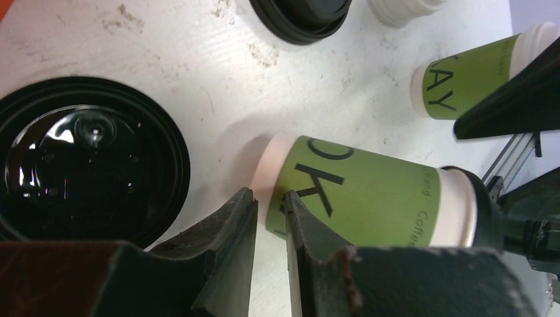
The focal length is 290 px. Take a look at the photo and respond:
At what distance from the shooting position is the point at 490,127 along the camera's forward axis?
16.1 centimetres

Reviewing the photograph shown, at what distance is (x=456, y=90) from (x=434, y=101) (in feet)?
0.082

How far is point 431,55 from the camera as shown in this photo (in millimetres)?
343

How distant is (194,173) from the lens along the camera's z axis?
186 mm

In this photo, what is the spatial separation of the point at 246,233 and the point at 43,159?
0.350 feet

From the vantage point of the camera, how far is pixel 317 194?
0.491 feet

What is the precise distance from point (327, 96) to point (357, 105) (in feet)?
0.129

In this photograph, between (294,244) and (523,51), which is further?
(523,51)

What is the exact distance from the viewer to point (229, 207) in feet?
0.367

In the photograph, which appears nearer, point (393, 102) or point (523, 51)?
point (523, 51)

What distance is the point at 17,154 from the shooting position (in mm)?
127

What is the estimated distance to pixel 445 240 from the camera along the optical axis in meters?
0.134

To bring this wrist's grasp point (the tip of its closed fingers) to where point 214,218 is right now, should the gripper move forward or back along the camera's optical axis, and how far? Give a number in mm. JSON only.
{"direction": "back", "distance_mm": 50}

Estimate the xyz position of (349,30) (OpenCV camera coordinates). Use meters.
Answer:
(0.065, -0.120, 0.259)

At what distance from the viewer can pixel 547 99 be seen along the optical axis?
14.8 cm

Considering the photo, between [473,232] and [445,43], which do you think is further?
[445,43]

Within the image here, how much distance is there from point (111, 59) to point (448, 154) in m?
0.396

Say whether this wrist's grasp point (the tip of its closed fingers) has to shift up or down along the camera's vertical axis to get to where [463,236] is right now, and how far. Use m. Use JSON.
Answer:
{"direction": "down", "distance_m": 0.018}

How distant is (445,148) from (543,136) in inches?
15.51

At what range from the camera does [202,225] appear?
0.306ft

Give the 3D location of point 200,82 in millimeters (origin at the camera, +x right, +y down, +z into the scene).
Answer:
(-50, -51, 184)

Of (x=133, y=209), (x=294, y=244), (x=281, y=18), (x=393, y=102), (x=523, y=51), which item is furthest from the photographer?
(x=393, y=102)

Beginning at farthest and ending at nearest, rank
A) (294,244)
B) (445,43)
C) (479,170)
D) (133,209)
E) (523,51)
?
1. (479,170)
2. (445,43)
3. (523,51)
4. (133,209)
5. (294,244)

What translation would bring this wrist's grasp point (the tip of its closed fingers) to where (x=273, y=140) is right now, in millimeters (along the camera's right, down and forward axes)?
(2, -29, 20)

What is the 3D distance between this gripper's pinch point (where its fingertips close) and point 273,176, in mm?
13

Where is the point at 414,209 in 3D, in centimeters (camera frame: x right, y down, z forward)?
(6.6, 2.3, 13.9)

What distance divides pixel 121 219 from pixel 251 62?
5.19 inches
